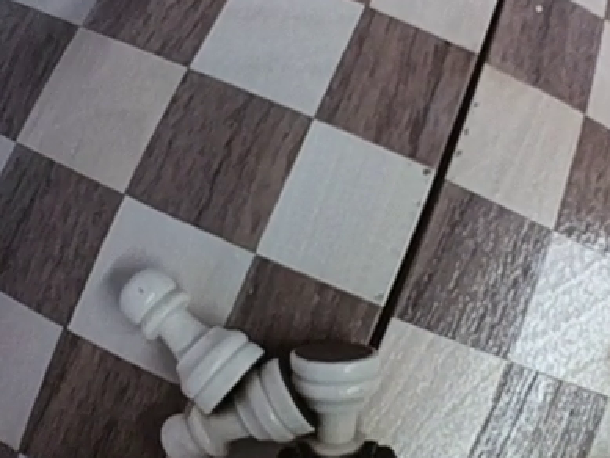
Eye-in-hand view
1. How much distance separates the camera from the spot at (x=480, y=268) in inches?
4.2
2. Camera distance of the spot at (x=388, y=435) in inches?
4.0
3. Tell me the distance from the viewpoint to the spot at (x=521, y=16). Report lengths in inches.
4.6
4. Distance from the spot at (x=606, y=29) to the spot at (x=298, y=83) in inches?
3.3
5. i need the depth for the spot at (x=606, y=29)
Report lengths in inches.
4.7
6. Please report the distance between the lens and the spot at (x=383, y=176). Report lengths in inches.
4.3
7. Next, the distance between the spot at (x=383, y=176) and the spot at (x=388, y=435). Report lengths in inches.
2.1
